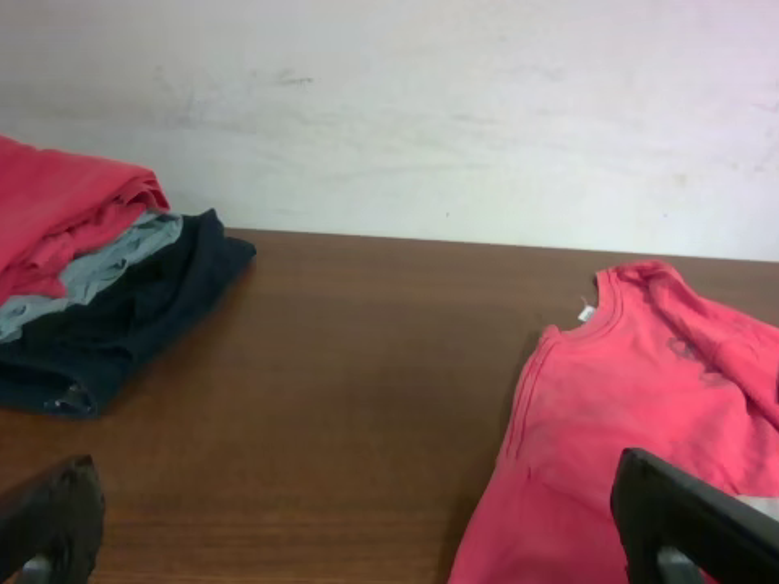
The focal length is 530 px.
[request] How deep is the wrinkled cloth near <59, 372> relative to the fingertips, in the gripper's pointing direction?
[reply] about 20.8 centimetres
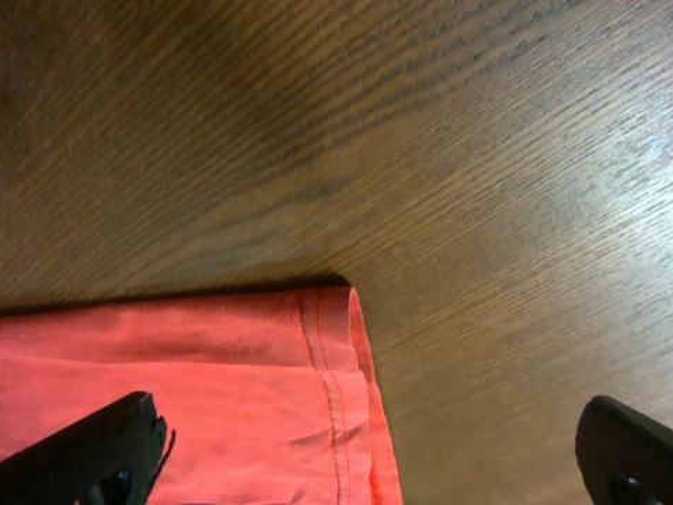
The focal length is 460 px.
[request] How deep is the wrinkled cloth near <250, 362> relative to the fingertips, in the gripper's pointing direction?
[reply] about 9.2 centimetres
